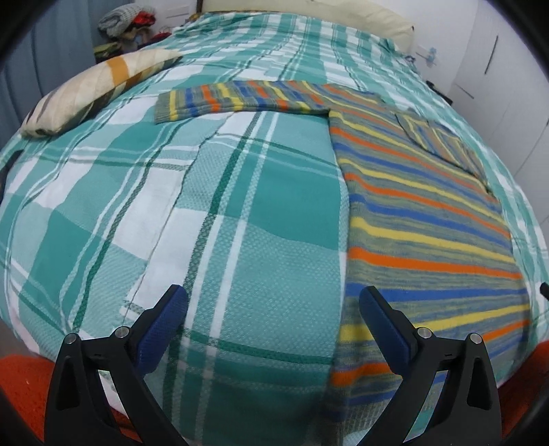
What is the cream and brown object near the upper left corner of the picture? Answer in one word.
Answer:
Pillow
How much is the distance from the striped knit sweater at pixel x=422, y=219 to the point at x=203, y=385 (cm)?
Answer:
Roughly 22.6 cm.
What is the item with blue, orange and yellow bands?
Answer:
It is a knit garment that looks like a sweater.
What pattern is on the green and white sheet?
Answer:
The sheet has a plaid pattern of crossing bands.
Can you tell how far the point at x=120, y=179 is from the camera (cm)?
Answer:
Roughly 15.8 cm from the viewpoint.
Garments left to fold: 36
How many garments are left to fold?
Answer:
There are 36 garments left to fold.
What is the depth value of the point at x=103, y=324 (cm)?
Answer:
The point at x=103, y=324 sits about 9.3 cm away.
